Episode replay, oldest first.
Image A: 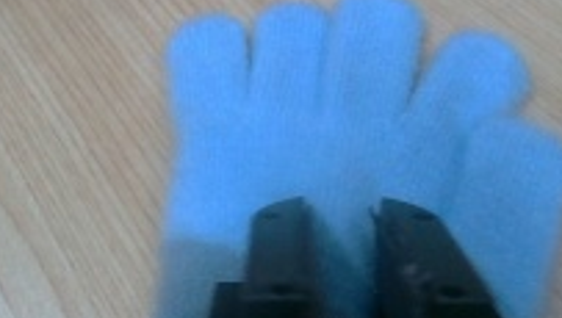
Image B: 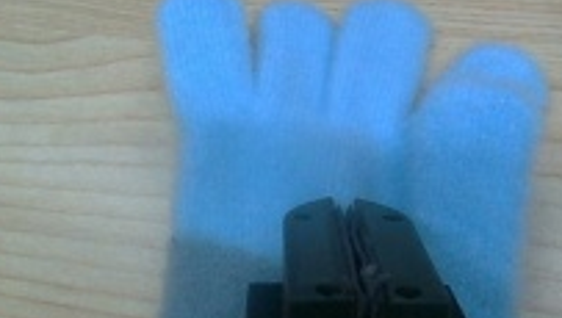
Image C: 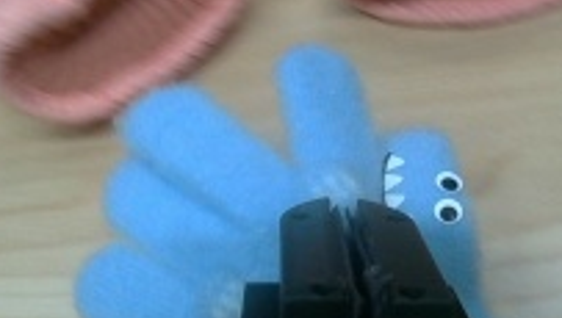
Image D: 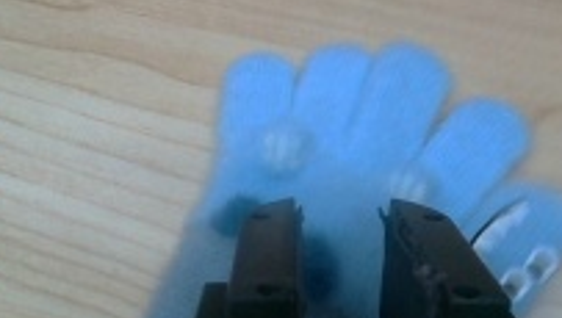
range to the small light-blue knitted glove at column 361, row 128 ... 13.1 cm
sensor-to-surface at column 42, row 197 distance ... 14.7 cm
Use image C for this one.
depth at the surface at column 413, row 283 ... 7.4 cm
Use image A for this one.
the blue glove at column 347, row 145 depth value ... 10.8 cm
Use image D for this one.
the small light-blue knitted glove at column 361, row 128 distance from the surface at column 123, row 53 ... 7.7 cm
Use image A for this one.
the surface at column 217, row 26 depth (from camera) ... 14.6 cm
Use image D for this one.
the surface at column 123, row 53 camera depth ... 17.2 cm
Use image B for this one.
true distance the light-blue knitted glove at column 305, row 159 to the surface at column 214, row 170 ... 1.6 cm
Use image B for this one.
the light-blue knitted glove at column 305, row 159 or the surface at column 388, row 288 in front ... The surface at column 388, row 288
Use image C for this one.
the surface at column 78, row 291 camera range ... 17.4 cm
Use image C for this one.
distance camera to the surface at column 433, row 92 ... 20.0 cm
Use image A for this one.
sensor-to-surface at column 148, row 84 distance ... 14.4 cm
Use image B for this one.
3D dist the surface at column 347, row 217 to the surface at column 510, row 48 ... 6.9 cm
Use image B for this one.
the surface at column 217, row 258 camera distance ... 9.8 cm
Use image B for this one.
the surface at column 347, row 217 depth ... 9.6 cm
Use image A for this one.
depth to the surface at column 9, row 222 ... 12.6 cm
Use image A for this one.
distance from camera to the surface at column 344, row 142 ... 10.9 cm
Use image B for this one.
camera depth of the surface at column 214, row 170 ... 10.7 cm
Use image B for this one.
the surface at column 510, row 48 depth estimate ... 14.0 cm
